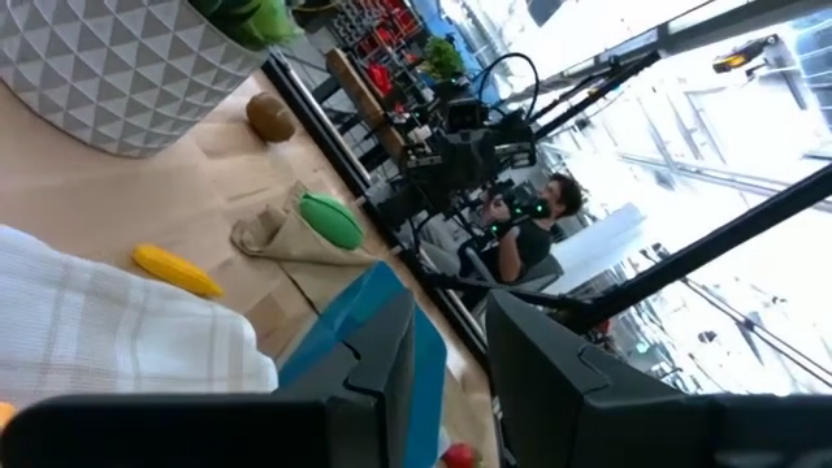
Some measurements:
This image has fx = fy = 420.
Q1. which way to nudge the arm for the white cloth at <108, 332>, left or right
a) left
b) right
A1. a) left

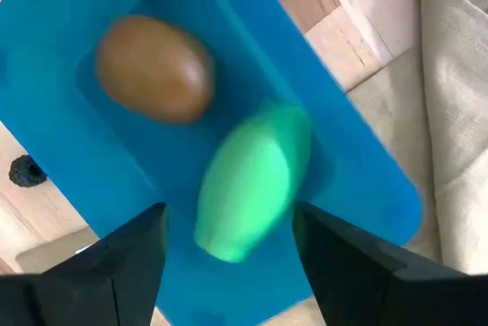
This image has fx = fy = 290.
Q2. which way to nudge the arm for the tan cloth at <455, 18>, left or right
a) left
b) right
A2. b) right

